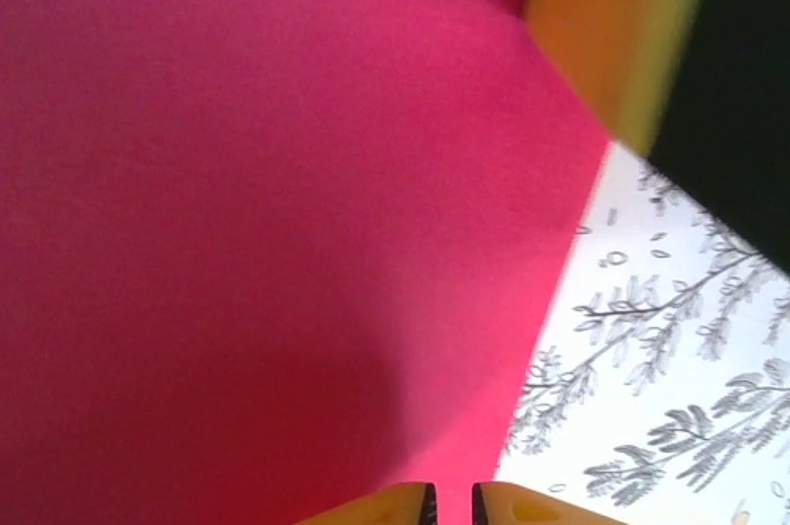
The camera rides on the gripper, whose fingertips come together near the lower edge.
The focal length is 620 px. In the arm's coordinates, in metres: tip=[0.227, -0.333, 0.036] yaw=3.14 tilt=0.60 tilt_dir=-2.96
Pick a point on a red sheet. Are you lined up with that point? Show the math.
Red sheet: at (265, 157)
Going straight down, the gripper lands at: (387, 443)
Offset right in the picture: about -0.016 m
Offset up in the picture: about 0.053 m
Picture right, in the arm's axes = (cos(yaw), sin(yaw)) = (cos(3.14), sin(3.14)) = (-1.000, 0.002)
Picture up, in the arm's axes = (-sin(yaw), cos(yaw)) = (-0.002, -1.000)
Move = offset right * picture right + offset up * picture up = -0.016 * (-1.000, 0.002) + 0.053 * (-0.002, -1.000) = (0.016, -0.053) m
Goal = tip + move = (0.227, -0.333) + (0.016, -0.053) = (0.243, -0.386) m
Distance to move = sqrt(0.016^2 + (-0.053)^2) = 0.055 m
Lined up (within 0.02 m)? 0.055 >= 0.02, so no
